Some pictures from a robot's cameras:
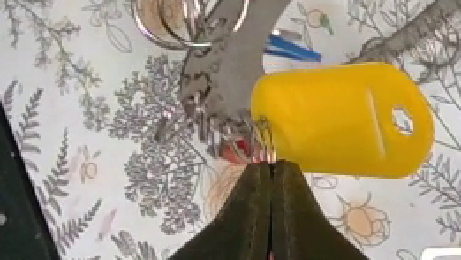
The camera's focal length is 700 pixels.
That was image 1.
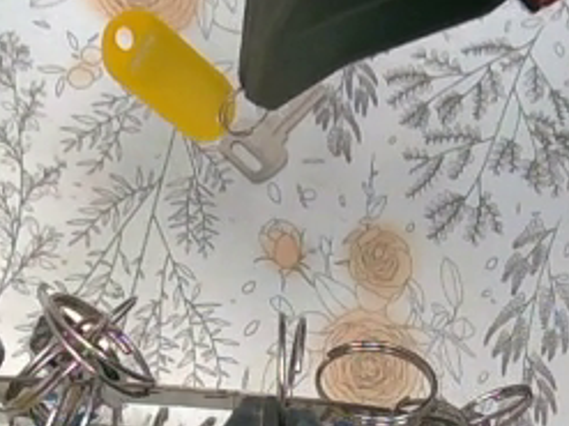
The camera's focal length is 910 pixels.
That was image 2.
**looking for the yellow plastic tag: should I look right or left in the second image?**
Left

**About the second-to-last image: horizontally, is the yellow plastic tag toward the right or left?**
Right

